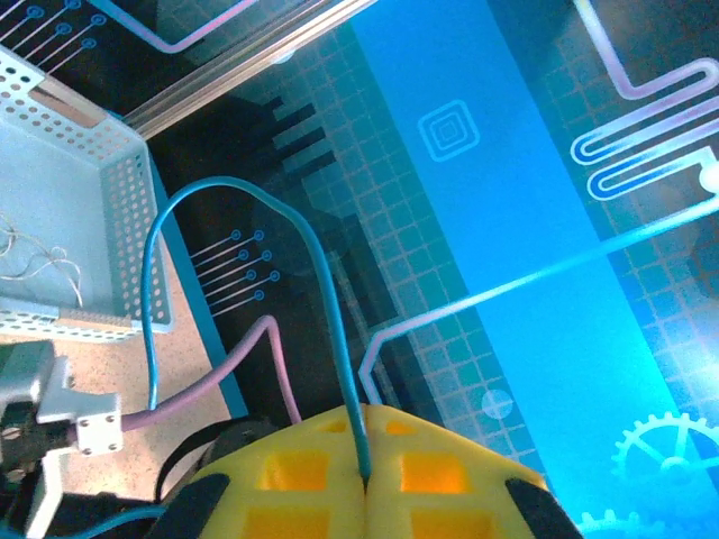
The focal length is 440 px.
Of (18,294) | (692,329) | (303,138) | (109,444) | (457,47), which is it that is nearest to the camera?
(109,444)

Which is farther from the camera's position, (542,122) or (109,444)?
(542,122)

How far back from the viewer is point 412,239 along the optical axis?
0.664 metres

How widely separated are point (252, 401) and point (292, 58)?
0.572 metres

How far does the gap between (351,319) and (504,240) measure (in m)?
0.260

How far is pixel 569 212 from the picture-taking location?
0.603 m

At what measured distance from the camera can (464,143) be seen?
25.20 inches

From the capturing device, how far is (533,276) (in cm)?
61.8

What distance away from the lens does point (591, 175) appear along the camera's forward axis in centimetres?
59.4

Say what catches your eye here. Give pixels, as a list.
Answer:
- blue cable (320, 258)

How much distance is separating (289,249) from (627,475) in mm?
588

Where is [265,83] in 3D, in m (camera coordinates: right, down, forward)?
(-0.156, -0.308, 0.725)

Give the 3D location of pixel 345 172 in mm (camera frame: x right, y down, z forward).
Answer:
(-22, -152, 691)

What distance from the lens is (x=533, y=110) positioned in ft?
2.012

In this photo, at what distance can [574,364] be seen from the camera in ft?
1.989

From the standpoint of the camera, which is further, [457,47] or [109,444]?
[457,47]

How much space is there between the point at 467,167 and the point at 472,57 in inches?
6.31

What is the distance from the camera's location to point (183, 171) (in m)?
0.771
